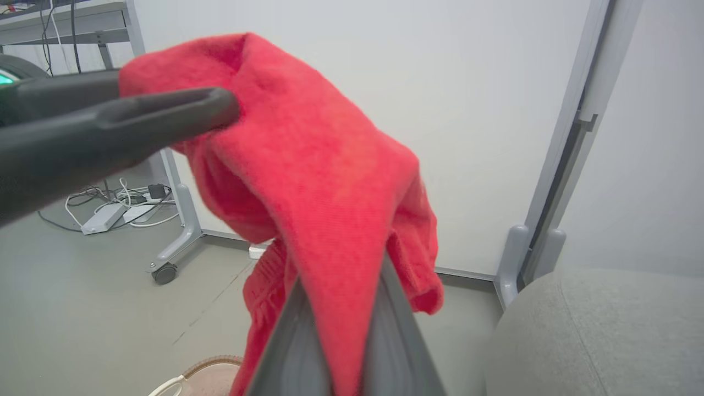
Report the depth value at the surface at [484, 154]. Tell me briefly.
Roughly 57.9 cm from the viewpoint.
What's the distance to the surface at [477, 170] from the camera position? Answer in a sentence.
The camera is 59.9 cm from the surface at [477, 170].
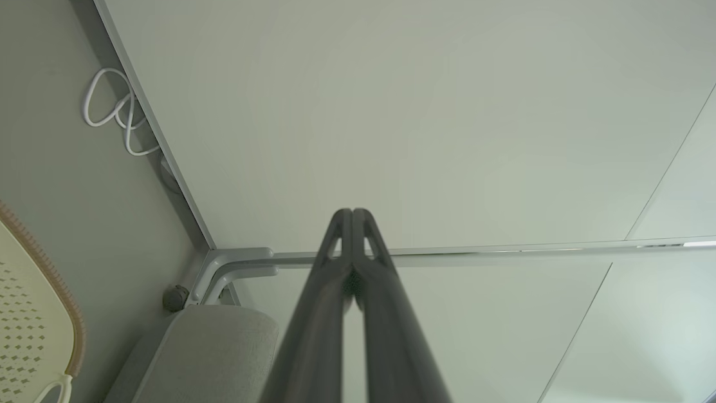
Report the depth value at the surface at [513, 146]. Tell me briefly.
Roughly 69.6 cm from the viewpoint.
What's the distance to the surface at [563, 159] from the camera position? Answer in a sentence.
The camera is 71.2 cm from the surface at [563, 159].
